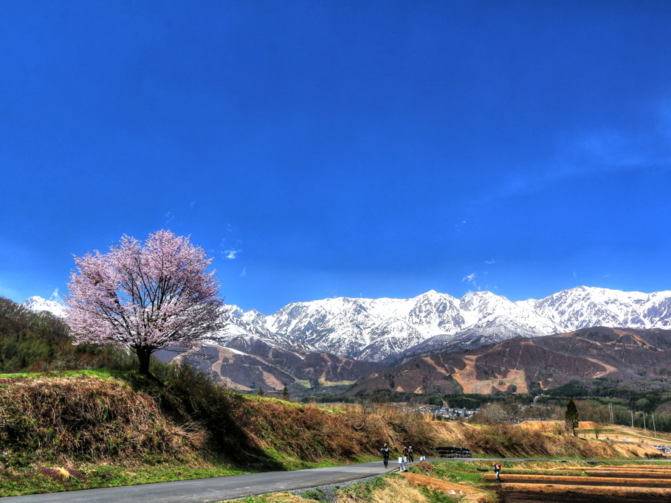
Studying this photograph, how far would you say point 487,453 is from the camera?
65331 mm

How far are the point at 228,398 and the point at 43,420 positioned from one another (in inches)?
618

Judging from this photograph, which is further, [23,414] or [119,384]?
[119,384]

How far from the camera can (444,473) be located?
39690mm

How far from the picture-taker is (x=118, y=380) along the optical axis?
25.9 meters

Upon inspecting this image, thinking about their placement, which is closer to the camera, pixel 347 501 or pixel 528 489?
pixel 347 501

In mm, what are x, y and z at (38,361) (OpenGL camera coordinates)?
(-21462, -7971, -33188)

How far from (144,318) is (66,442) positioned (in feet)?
28.0

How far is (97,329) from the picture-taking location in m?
26.9

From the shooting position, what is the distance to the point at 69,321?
27806 mm

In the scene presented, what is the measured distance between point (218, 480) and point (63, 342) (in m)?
28.8

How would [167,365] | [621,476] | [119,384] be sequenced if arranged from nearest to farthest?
[119,384] → [167,365] → [621,476]

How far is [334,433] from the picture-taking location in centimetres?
4281

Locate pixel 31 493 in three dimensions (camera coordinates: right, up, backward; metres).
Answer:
(-11.10, -8.83, -16.79)

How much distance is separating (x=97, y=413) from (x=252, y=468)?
1033cm

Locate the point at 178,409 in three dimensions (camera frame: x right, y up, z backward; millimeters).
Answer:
(-9525, -9596, -27894)

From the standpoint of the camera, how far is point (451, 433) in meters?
63.1

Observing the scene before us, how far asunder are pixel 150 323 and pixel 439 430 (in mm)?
46875

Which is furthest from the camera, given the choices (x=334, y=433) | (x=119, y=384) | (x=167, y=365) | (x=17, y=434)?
(x=334, y=433)

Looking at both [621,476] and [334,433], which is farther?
[621,476]

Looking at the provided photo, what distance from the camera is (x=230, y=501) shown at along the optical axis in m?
15.7

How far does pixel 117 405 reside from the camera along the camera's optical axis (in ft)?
78.9

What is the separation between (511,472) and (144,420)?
42.8m
